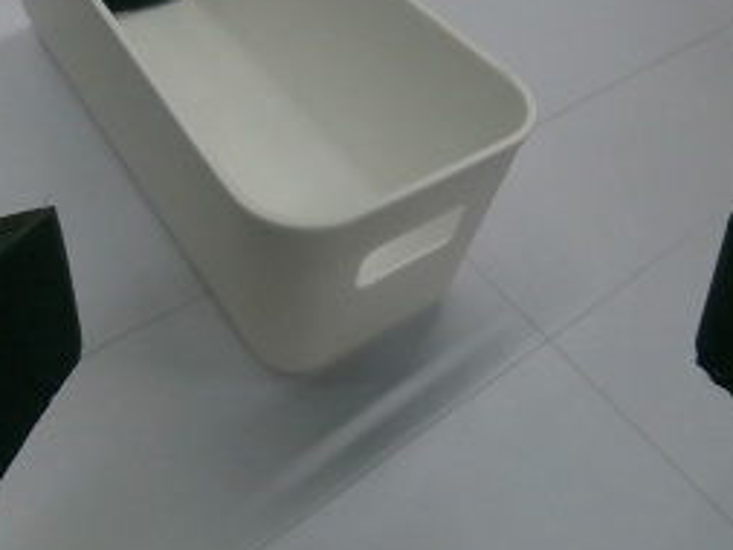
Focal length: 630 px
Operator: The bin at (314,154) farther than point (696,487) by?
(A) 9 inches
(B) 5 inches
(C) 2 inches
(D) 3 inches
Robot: D
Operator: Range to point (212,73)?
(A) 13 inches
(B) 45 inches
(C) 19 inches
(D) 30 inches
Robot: A
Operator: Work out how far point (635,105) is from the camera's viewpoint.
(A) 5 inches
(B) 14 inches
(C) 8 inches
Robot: B
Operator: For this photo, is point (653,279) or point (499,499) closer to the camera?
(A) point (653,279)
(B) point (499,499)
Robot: B
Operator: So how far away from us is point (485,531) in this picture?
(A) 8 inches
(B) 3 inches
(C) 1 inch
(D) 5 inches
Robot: A
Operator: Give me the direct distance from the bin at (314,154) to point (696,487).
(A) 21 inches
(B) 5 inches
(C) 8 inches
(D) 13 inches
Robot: C
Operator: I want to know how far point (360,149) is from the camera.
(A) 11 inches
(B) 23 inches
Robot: A
